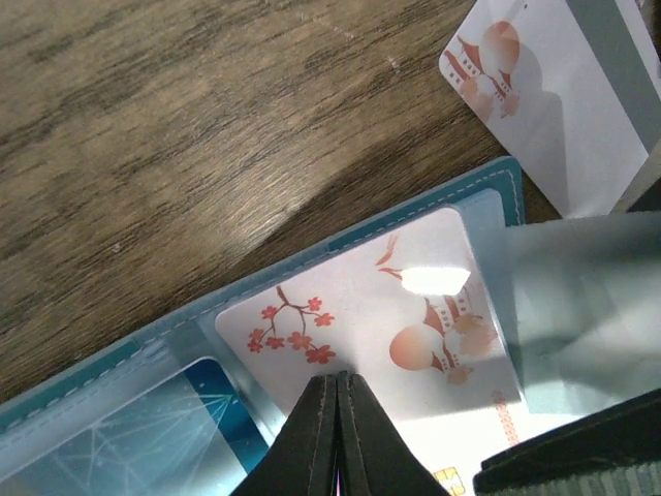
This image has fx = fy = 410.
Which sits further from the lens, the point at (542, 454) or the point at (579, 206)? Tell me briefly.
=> The point at (579, 206) is further.
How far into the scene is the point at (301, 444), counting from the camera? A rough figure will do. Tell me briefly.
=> Close to 6 cm.
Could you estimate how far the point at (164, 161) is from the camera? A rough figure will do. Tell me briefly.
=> It's about 7 cm away.
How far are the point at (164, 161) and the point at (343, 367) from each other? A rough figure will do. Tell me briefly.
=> Just about 6 cm.
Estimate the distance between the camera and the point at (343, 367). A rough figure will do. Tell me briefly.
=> 9 cm from the camera.
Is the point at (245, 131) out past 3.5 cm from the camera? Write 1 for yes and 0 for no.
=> 1
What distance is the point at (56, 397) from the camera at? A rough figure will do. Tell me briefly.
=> It's roughly 8 cm from the lens.
